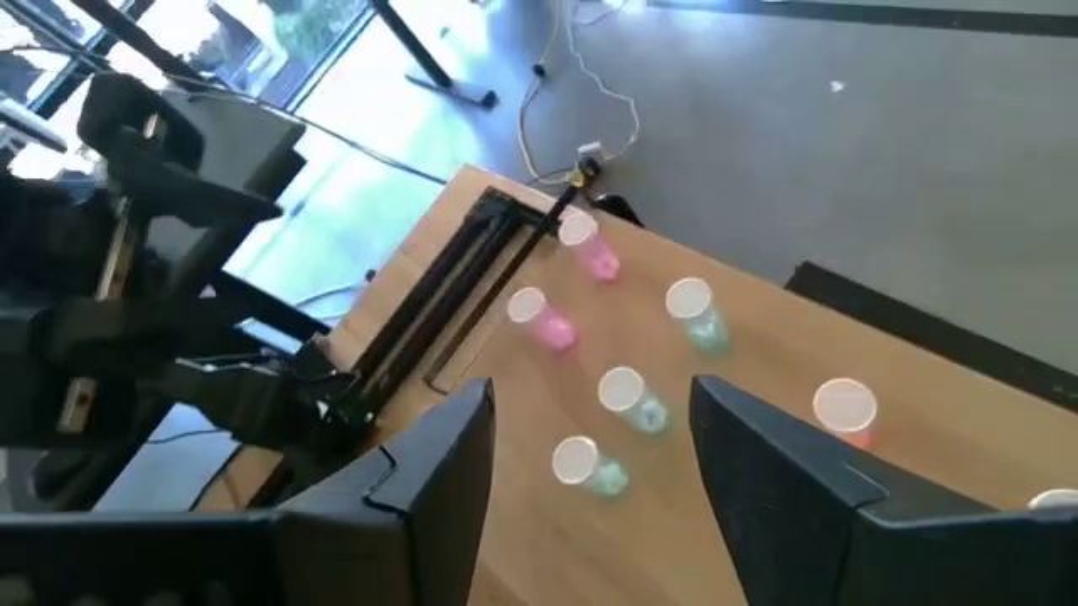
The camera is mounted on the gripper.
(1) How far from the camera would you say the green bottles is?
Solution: 306 mm.
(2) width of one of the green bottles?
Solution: 23 mm.
